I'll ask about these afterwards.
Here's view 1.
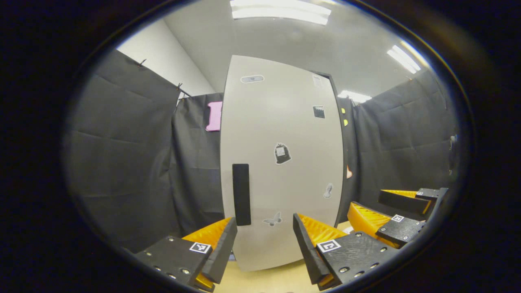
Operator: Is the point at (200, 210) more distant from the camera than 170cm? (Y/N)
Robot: N
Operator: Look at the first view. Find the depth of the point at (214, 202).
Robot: 88.5cm
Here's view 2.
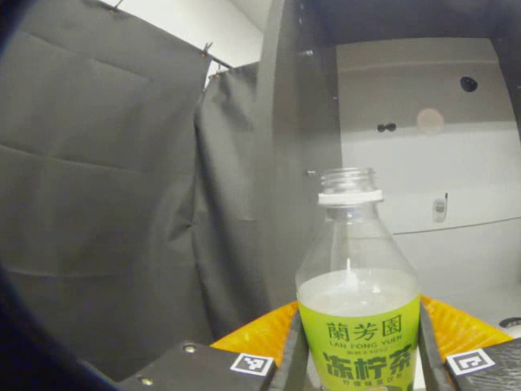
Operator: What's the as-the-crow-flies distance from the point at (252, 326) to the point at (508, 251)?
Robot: 45.8cm
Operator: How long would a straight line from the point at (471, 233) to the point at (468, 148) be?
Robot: 17.1cm
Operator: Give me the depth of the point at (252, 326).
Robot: 12.1cm
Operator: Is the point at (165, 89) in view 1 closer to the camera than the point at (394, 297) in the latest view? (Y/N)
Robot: N
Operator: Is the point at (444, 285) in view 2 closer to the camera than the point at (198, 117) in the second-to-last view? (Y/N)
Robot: Y
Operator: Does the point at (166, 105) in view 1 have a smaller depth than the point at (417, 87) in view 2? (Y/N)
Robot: N
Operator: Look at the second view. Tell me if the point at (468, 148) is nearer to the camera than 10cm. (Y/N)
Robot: N
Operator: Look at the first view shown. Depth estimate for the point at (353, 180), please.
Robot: 79.3cm
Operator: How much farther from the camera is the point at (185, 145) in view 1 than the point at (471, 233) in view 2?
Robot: 63.1cm
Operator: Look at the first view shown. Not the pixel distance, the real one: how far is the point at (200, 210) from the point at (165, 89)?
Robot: 132.7cm
